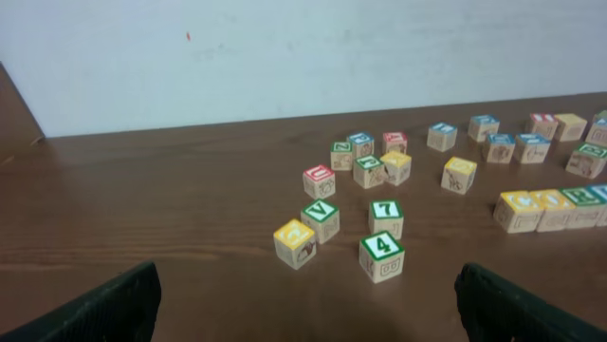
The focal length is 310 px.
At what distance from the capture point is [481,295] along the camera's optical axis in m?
0.080

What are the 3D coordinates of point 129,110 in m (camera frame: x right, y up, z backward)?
(-0.349, 0.120, -0.605)

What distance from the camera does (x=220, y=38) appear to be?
21.17 inches

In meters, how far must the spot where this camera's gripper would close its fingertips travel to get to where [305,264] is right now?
0.218

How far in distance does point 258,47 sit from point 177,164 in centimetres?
24.8

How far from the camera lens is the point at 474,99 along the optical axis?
602 mm

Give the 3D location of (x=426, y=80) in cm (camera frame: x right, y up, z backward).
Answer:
(22.8, 17.2, -58.1)

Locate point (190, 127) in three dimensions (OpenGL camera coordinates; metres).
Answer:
(-0.231, 0.087, -0.614)

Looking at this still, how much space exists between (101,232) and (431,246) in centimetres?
38.0

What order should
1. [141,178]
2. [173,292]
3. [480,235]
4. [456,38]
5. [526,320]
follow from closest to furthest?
[526,320]
[173,292]
[480,235]
[141,178]
[456,38]

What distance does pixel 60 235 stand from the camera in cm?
37.2

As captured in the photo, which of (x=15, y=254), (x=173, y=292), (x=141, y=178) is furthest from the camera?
(x=141, y=178)

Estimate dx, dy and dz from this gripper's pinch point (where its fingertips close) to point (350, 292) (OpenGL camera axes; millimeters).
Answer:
(41, -74, -180)

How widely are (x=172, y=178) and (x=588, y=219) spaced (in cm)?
50.9

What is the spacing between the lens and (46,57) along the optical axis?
55.0 centimetres

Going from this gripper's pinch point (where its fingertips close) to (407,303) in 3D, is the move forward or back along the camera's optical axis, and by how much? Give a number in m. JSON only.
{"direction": "forward", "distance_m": 0.166}

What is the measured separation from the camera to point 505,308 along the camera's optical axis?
0.070 meters

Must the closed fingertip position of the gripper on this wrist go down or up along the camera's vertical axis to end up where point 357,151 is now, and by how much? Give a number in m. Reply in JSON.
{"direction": "up", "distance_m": 0.062}

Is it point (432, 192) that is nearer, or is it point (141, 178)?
point (432, 192)

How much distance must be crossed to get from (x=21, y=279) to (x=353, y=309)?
341 millimetres

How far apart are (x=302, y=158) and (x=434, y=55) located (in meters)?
0.317

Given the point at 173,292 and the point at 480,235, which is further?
the point at 480,235

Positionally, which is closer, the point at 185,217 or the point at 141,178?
the point at 185,217

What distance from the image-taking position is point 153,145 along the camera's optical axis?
0.561m

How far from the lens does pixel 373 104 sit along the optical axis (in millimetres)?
605

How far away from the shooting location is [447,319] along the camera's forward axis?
0.809 feet

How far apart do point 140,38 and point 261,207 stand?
1.291 ft
